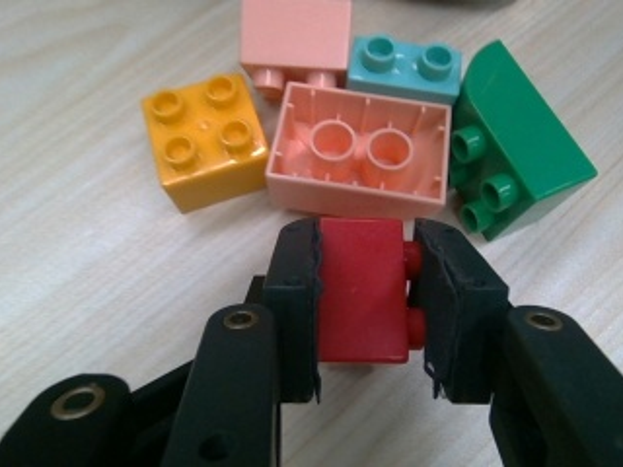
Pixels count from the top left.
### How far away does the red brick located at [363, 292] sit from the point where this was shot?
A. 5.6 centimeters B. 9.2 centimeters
B.

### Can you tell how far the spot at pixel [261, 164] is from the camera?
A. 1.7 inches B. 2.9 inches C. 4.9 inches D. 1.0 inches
C.

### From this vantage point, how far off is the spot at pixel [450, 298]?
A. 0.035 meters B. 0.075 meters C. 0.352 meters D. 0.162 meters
B.

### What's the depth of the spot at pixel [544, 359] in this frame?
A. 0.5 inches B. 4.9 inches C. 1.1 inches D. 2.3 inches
D.

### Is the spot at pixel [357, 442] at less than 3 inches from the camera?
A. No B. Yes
A.

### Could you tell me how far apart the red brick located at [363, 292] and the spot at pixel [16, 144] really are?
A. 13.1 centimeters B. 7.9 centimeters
A.

